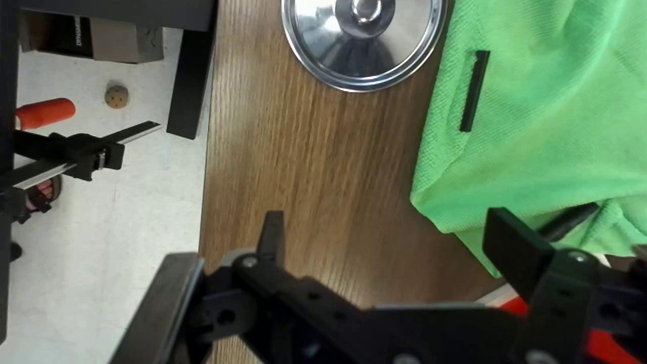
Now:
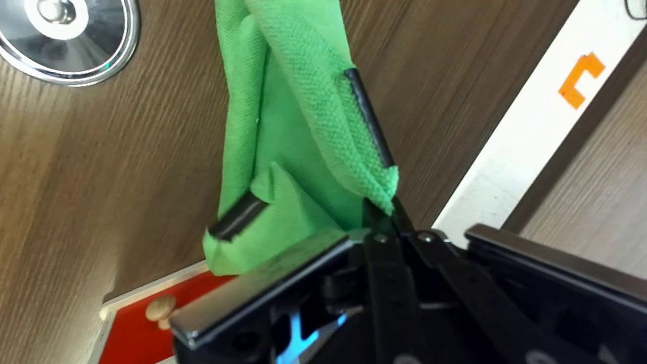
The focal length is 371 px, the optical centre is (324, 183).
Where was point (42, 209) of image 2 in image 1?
[350, 241]
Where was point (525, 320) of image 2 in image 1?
on the gripper
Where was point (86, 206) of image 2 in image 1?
[390, 232]
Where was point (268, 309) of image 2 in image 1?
on the gripper
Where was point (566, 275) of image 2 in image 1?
on the gripper
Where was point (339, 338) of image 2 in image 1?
on the gripper
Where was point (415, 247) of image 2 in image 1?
on the gripper
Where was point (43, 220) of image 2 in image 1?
[351, 253]
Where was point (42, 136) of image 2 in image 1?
[349, 162]
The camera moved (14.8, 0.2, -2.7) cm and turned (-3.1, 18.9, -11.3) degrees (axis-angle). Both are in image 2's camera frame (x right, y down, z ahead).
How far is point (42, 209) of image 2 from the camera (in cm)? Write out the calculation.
Same point in image 1: (350, 241)
Lens distortion: small
Without the rotation = (350, 241) rotated by (3.1, -18.9, 11.3) degrees = (216, 214)
Parallax in x = 216 - 42 = 174 px
Pixels from centre = 216 - 324 = -108 px
Depth = (focal length * move right - pixels from centre * move ahead) / parallax = (371 * 14.8 - (-108) * (-2.7)) / 174 = (5490.8 - 291.6) / 174 = 5199.2 / 174 = 29.9 cm
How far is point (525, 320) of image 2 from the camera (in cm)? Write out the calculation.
Same point in image 1: it moves with the camera, so can't triangulate
Depth by eye: about 8.1 cm
